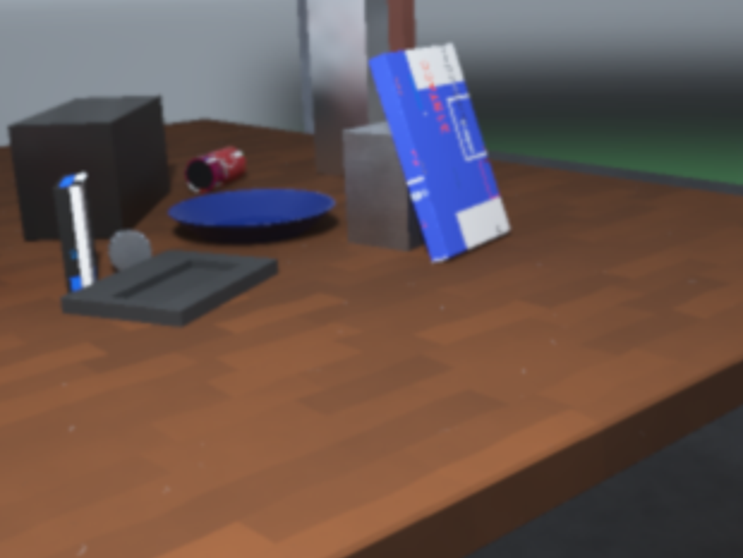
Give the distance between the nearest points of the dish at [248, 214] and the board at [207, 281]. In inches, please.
1.4 inches
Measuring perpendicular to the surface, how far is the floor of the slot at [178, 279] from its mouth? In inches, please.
0.2 inches
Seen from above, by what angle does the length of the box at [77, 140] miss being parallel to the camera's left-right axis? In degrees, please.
89 deg
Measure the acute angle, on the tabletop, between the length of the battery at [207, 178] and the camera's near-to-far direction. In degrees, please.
22 deg
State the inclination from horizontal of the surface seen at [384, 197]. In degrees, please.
90 deg
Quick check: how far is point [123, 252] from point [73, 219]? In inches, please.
2.5 inches
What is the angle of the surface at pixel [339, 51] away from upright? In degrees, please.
0 deg
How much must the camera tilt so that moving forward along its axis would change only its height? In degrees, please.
74 deg
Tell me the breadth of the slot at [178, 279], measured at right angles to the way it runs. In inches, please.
1.6 inches
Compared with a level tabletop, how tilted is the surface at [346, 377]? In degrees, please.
0 deg
